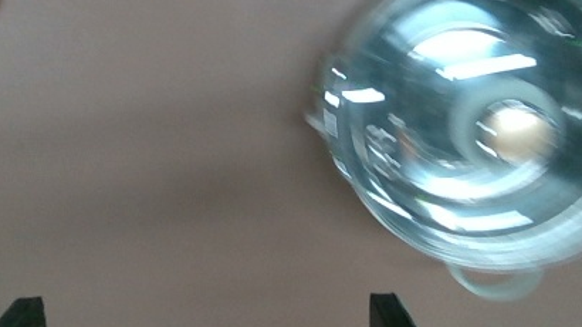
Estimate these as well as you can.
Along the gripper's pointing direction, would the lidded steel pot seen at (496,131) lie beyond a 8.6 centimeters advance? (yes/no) Yes.
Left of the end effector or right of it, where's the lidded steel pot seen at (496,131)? Right.
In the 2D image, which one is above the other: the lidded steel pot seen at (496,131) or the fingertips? The lidded steel pot seen at (496,131).
